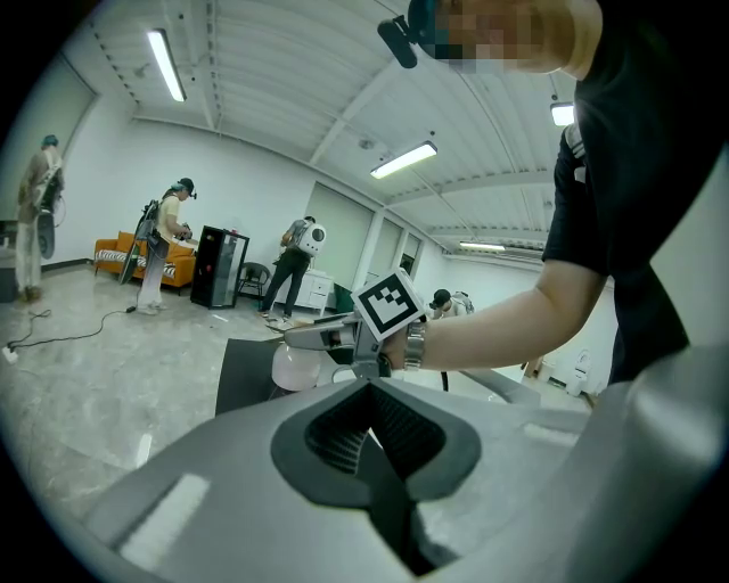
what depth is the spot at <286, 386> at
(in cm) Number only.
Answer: 22.0
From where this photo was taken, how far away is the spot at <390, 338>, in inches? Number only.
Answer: 8.0
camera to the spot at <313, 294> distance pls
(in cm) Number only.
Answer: 291.3
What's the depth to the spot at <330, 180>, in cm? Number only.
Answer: 301.6
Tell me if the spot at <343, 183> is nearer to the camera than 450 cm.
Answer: yes
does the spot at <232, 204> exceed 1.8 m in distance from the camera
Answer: yes
